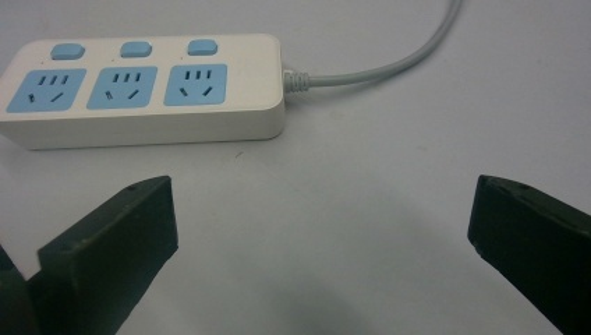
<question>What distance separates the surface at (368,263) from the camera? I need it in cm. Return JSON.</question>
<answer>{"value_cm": 15.3}</answer>
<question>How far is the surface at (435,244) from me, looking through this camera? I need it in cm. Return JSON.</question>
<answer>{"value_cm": 15.8}</answer>
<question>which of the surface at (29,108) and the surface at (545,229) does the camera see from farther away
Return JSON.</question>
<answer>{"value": "surface at (29,108)"}</answer>
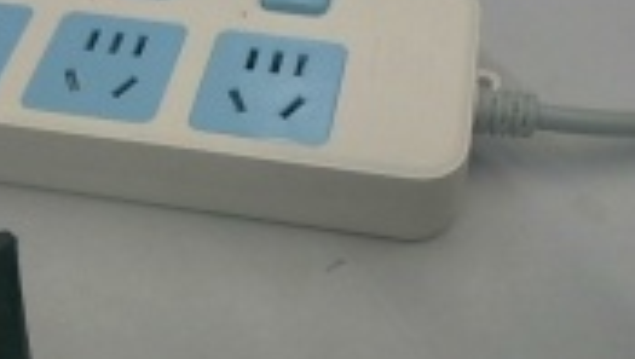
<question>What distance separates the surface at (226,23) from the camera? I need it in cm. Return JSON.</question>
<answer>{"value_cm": 21.0}</answer>
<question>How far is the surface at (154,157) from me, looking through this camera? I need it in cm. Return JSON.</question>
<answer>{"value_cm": 19.1}</answer>
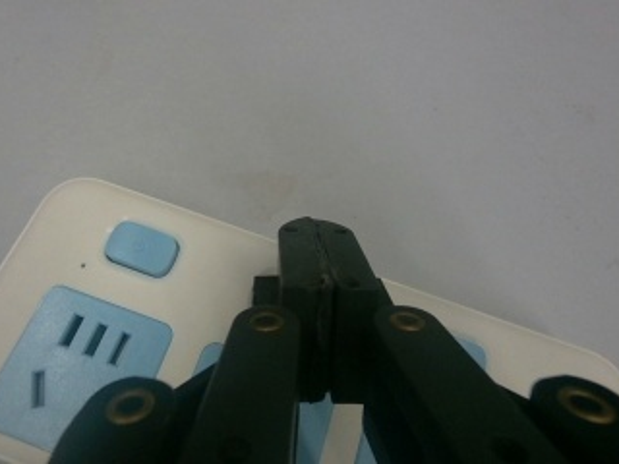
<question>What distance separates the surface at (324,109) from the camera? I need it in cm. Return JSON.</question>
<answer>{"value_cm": 16.7}</answer>
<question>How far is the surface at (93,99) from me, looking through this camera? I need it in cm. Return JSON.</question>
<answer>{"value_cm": 15.4}</answer>
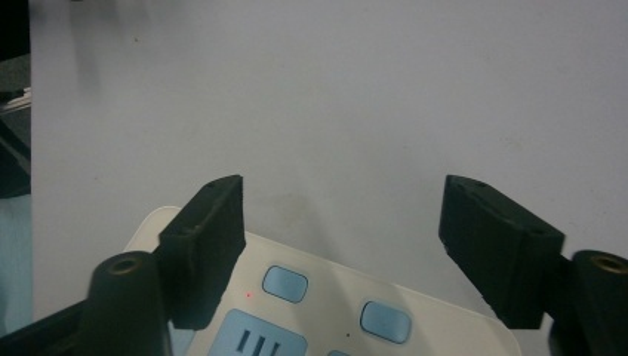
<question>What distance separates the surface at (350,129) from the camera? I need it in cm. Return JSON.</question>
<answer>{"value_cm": 20.6}</answer>
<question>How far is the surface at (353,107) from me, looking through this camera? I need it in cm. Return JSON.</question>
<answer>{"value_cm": 21.5}</answer>
